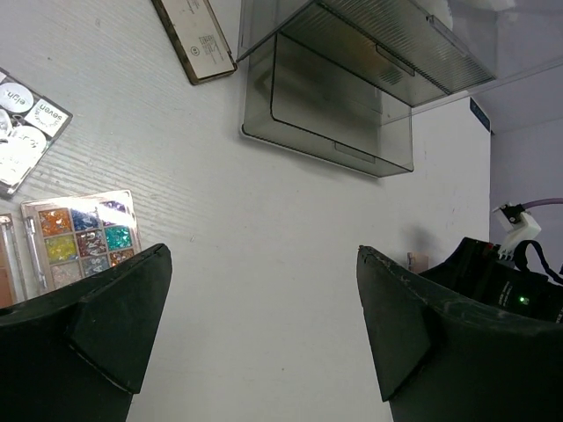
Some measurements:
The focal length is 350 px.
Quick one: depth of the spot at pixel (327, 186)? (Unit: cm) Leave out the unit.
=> 42.1
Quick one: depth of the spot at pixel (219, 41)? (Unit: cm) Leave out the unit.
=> 33.0
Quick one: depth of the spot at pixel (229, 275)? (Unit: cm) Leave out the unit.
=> 32.3
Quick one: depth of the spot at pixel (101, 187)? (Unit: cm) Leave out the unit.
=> 26.2
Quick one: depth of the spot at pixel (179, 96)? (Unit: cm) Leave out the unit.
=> 31.1
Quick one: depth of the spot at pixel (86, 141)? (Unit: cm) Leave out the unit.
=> 25.8
